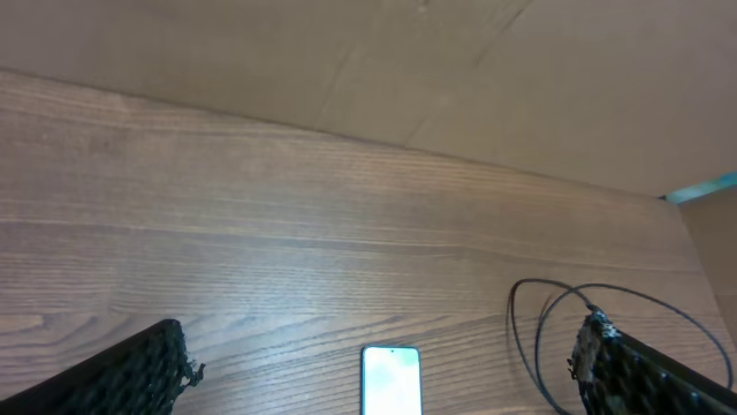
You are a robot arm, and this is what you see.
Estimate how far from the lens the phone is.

44.3 cm

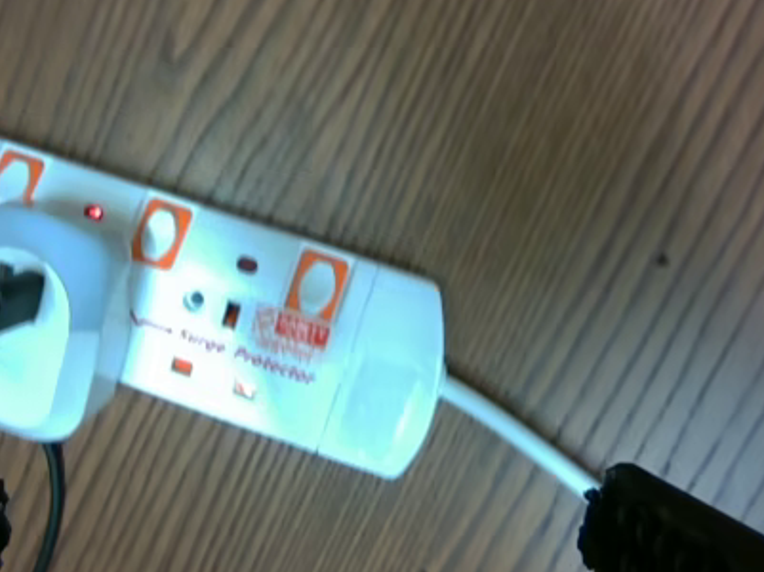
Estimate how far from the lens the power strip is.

19.8 cm

